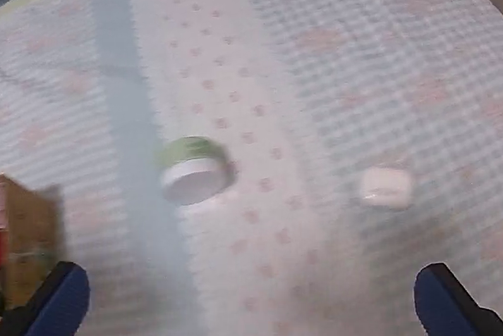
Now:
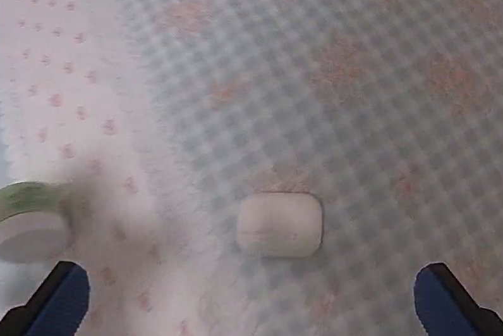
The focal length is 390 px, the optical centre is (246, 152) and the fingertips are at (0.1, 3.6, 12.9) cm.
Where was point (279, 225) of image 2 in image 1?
[387, 188]
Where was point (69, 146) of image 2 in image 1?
[222, 120]
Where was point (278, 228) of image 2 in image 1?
[386, 189]
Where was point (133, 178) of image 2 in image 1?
[279, 148]
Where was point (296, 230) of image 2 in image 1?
[397, 191]
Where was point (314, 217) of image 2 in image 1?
[408, 185]
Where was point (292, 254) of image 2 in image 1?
[393, 207]
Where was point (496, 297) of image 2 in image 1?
out of view
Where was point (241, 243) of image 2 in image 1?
[359, 198]
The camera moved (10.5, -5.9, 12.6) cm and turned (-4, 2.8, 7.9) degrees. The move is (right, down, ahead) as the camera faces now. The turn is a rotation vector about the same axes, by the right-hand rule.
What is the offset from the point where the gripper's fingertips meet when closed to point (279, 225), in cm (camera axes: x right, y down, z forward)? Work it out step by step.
Same point in image 1: (387, 188)
Lens distortion: too large to triangulate
Estimated depth ~ 25.6 cm
Right of the camera = (x - centre x) * depth / focal length = (279 - 246) * 25.6 / 390 = 2.2 cm
Down from the camera = (y - centre y) * depth / focal length = (225 - 152) * 25.6 / 390 = 4.8 cm
From the fingertips = (right, down, depth) - fingertips = (2.2, 4.8, 25.6) - (0.1, 3.6, 12.9) = (2.1, 1.2, 12.7) cm
Would closing now pinch that exact spot? no
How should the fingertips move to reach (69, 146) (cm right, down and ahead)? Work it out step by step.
Same point in image 1: (222, 120)
Lens distortion: too large to triangulate
Estimated depth ~ 33.3 cm
Right of the camera ~ -16.3 cm
Down from the camera ~ -0.5 cm
From the fingertips = (right, down, depth) - fingertips = (-16.3, -0.5, 33.3) - (0.1, 3.6, 12.9) = (-16.4, -4.1, 20.4) cm
Would closing now pinch that exact spot? no
